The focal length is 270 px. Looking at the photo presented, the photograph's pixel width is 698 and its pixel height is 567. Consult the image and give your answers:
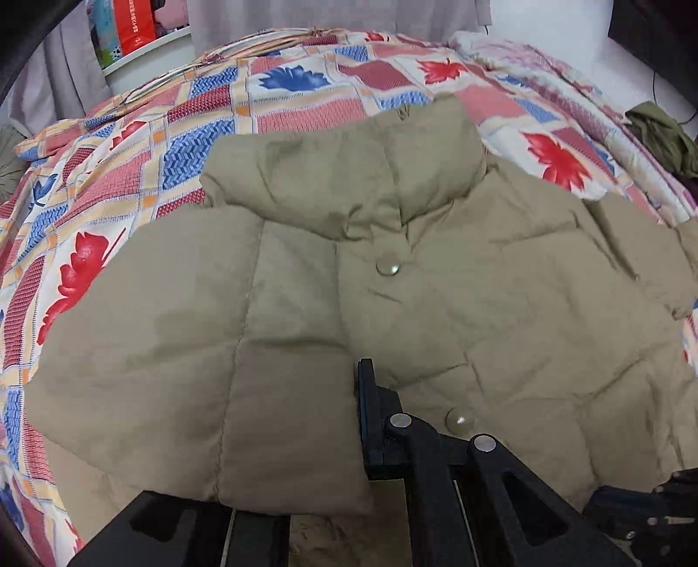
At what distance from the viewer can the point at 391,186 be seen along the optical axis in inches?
6.36

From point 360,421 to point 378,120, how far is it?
231mm

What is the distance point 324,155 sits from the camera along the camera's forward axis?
161mm

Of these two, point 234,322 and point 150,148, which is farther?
point 150,148

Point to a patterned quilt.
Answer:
(130, 183)

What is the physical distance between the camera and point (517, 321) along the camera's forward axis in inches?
5.47

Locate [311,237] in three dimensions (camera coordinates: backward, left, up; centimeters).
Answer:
(-15.9, 2.4, 3.7)

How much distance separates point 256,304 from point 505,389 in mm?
131

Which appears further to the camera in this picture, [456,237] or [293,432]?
[456,237]

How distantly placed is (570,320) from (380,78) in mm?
433

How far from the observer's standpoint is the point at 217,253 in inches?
4.85

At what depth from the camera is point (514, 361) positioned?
0.128 metres

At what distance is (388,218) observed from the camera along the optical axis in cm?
16.4

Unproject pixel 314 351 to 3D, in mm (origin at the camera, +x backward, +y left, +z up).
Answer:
(-103, 14, -21)

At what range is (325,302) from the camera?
126mm

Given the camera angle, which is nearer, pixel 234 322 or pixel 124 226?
pixel 234 322

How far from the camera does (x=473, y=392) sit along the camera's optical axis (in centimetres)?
12.2

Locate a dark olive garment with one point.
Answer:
(663, 135)

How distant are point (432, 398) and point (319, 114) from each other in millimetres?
331

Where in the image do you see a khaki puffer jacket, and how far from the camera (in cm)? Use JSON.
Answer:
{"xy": [436, 305], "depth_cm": 14.7}
